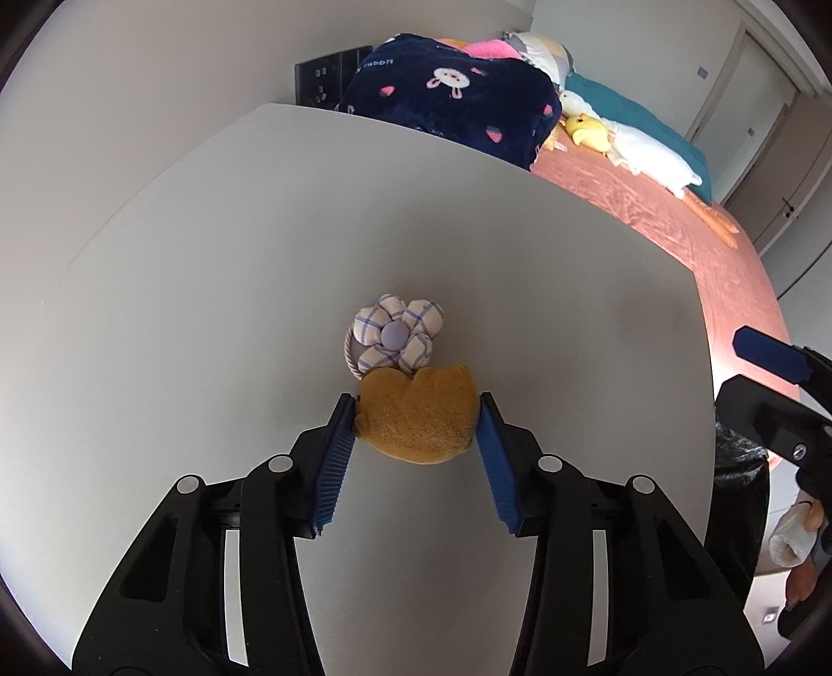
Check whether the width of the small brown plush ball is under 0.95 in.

no

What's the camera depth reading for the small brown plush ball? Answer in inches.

4.1 in

